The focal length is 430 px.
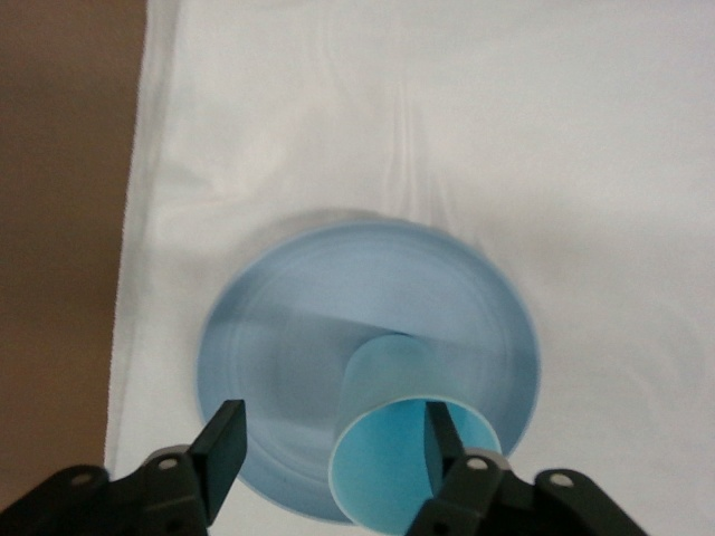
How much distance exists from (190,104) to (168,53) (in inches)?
1.02

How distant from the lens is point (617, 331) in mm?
268

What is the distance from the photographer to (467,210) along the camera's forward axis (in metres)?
0.241

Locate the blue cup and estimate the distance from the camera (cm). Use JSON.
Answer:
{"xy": [408, 441], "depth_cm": 22.7}

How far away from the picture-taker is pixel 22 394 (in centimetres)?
26.7

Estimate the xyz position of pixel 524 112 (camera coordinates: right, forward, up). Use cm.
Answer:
(8.6, 22.8, 8.5)

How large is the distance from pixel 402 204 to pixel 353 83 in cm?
6.8

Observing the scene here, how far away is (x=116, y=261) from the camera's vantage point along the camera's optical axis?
24.5cm

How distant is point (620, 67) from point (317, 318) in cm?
21.0

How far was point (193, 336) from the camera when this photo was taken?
25.7 cm

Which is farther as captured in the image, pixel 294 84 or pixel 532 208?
pixel 532 208

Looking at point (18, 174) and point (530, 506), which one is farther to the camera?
point (18, 174)

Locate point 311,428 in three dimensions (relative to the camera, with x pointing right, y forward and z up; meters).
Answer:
(-0.031, 0.270, -0.097)

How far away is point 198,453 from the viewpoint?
0.120 meters

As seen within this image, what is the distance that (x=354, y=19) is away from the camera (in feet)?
0.694

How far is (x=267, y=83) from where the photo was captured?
0.717 ft

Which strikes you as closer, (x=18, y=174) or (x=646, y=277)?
(x=18, y=174)

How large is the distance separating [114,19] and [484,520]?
0.259 m

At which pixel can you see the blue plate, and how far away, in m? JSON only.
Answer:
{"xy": [289, 334], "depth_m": 0.253}
